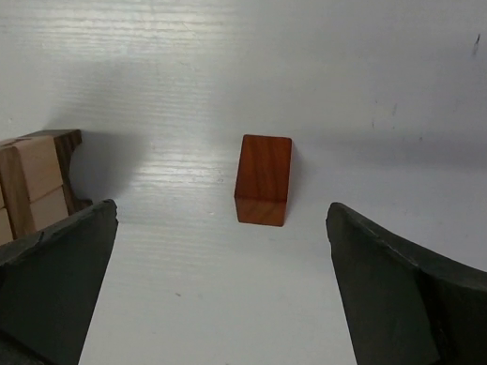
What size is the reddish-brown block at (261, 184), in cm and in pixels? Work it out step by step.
Physical span: about 5.3 cm
Edges: (258, 223), (266, 136)
Span in pixels = sqrt((266 - 258)^2 + (223 - 136)^2) = 87 px
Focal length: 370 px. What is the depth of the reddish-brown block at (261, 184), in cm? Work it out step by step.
Distance from the camera = focal length * physical span / span in pixels = 370 * 5.3 / 87 = 22.5 cm
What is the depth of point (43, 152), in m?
0.203
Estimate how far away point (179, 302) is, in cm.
26.8
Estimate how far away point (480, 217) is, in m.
0.217
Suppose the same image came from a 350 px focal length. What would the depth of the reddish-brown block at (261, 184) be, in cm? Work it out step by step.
Distance from the camera = focal length * physical span / span in pixels = 350 * 5.3 / 87 = 21.3 cm
